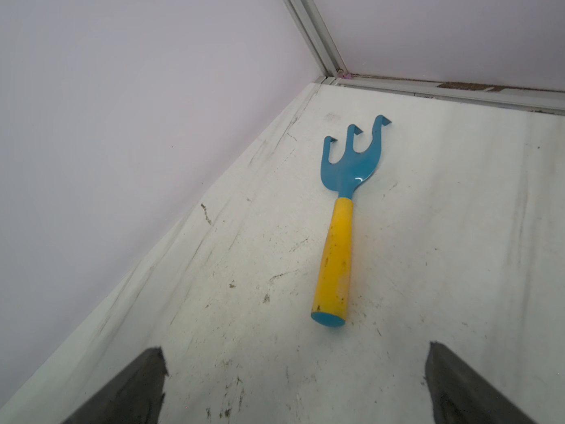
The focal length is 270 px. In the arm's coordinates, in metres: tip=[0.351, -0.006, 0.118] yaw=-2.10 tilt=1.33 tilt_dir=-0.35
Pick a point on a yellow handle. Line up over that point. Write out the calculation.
Yellow handle: pixel (332, 292)
Where the gripper would land: (400, 419)
Offset right in the image ≈ -0.022 m
Offset up in the image ≈ 0.068 m
Image right, in the arm's axes = (cos(yaw), sin(yaw)) = (cos(-2.10), sin(-2.10)) = (-0.505, -0.863)
Image up, in the arm's axes = (-sin(yaw), cos(yaw)) = (0.863, -0.505)
Move = offset right * image right + offset up * image up = -0.022 * (-0.505, -0.863) + 0.068 * (0.863, -0.505) = (0.070, -0.015) m
Target = tip + move = (0.351, -0.006) + (0.070, -0.015) = (0.421, -0.021) m
Length of the move = sqrt(0.070^2 + (-0.015)^2) = 0.072 m
Lined up already (within 0.02 m)? 0.072 >= 0.02, so no
